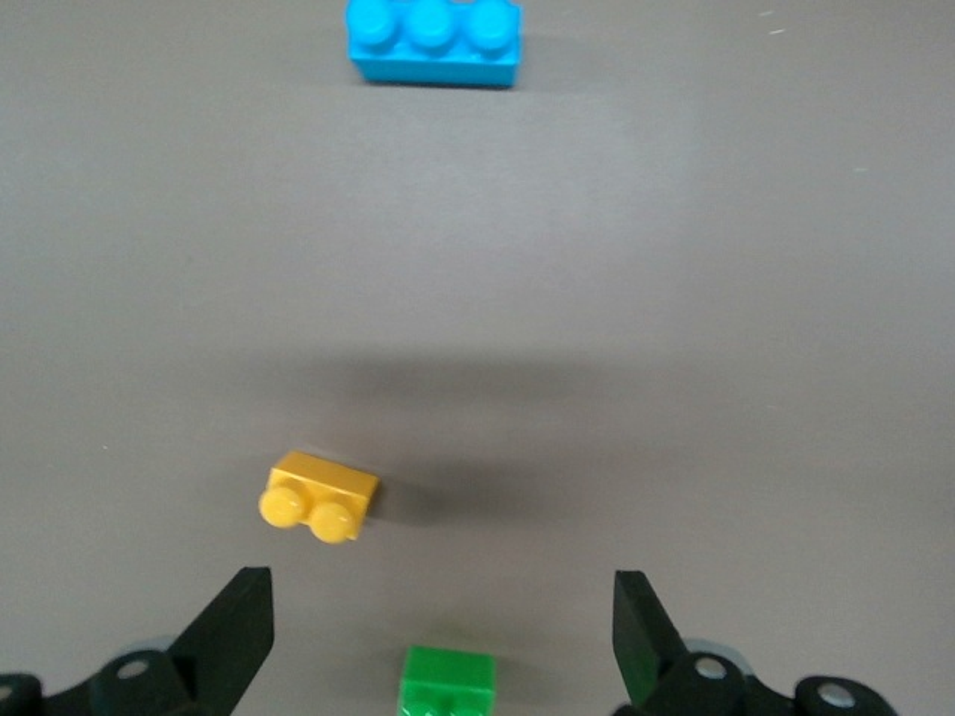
> do i go right to grab the green brick at pixel x=445, y=682? True or false?
False
> Using the camera on the wrist, should the hand be nudged up or down to point right at the blue brick at pixel x=403, y=41?
The answer is up.
> How far must I translate sideways so my jaws align with the yellow block, in cm?
From here, 9.4 centimetres to the left.
> camera image wise should i go up or down to be aiming at the green brick at pixel x=445, y=682
Down, in its own frame.
> Which direction and how far sideways to align the fingertips with the blue brick at pixel x=403, y=41, in cm?
Maybe 3.3 centimetres to the left.
